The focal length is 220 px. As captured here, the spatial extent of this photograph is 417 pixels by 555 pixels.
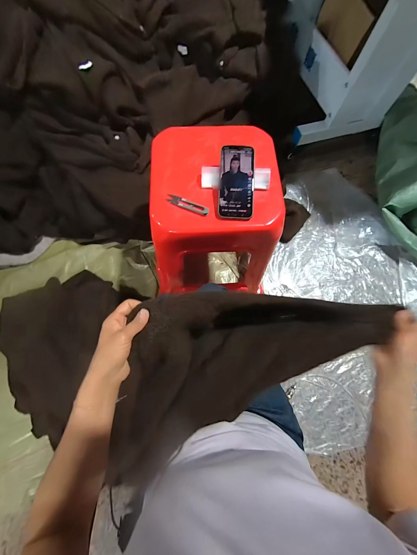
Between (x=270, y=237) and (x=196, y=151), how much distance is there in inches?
10.78

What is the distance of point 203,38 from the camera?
73.2 centimetres

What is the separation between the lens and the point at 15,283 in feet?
3.097

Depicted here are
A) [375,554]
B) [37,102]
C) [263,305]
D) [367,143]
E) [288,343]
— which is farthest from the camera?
[367,143]

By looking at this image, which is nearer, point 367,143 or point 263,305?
point 263,305

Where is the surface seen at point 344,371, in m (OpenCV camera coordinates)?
(0.535, 0.373, 0.860)

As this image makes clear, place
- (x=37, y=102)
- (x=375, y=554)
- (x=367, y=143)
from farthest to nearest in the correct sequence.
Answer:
(x=367, y=143) → (x=37, y=102) → (x=375, y=554)

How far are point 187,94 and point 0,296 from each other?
109.3 cm

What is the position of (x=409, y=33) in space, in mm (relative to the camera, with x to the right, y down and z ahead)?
(681, -828, 737)

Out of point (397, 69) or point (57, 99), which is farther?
point (397, 69)

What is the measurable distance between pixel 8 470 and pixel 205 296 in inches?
39.68

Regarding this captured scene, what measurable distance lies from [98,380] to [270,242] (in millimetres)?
452

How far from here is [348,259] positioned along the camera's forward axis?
100.6 cm

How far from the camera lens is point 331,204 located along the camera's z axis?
1.087 m

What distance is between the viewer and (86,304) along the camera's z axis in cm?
83.2

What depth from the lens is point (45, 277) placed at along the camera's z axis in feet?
3.097

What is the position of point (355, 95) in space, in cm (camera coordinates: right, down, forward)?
(61.4, -76.0, 90.8)

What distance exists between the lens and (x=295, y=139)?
1076 millimetres

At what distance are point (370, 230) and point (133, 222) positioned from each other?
1.015 meters

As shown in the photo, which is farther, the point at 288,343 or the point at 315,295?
the point at 315,295

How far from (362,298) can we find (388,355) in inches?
26.82

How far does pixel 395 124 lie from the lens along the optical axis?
110.1cm

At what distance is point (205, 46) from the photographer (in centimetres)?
74.7
